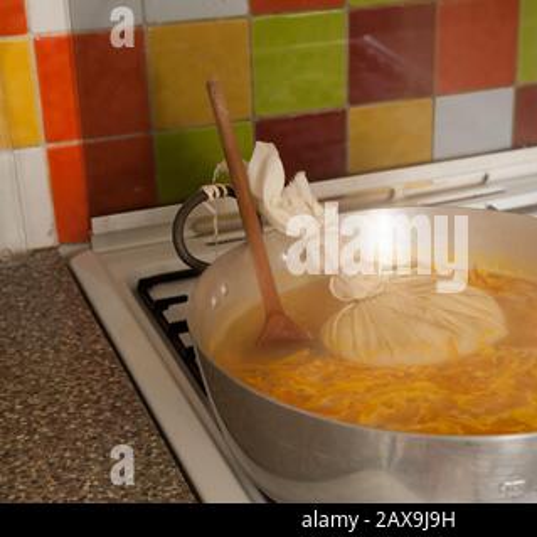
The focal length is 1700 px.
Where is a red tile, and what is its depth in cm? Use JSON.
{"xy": [111, 86], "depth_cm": 166.7}
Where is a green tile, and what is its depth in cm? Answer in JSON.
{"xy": [300, 63], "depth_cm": 171.0}
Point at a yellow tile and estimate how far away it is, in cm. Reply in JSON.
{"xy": [196, 68], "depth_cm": 167.2}
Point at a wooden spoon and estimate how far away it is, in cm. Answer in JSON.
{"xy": [255, 233], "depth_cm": 150.9}
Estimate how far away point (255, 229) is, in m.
1.51
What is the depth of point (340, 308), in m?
1.53
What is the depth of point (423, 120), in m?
1.80
